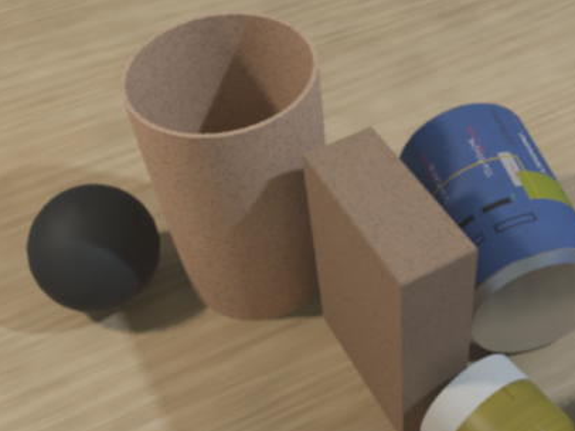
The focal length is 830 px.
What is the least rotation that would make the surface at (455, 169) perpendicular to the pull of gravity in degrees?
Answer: 30 deg
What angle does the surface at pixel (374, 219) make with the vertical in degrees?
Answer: 90 deg
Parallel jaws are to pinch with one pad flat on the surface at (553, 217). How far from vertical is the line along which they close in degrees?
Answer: 20 deg
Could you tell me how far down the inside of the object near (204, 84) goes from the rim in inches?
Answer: 5.0 inches
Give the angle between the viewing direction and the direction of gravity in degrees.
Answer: 42 deg
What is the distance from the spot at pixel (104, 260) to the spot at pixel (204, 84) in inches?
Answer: 3.9 inches
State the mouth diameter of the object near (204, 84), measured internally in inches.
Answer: 3.3 inches
